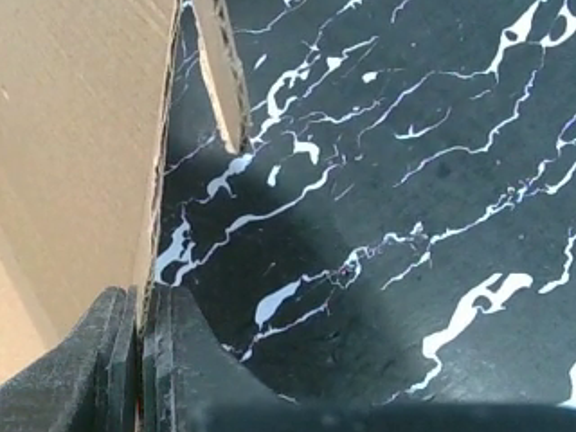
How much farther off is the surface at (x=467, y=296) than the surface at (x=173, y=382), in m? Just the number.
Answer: 0.214
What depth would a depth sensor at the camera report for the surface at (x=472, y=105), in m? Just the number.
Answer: 0.339
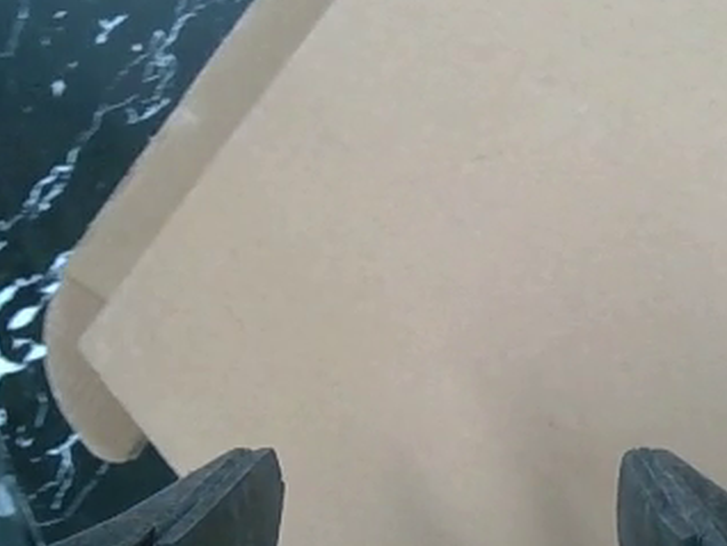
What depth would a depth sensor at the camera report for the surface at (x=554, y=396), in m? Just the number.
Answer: 0.210
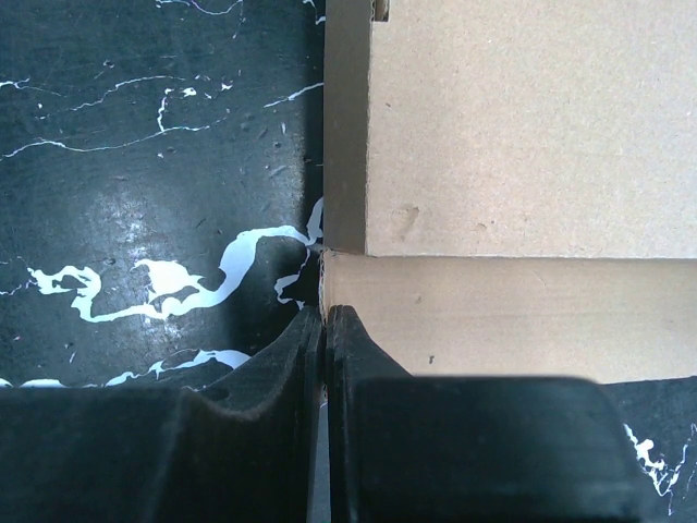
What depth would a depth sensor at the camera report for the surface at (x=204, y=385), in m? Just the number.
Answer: 0.167
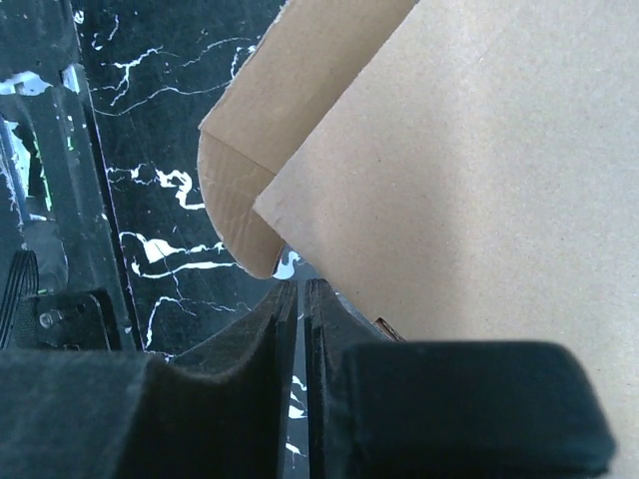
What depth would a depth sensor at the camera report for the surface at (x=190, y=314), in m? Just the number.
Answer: 0.233
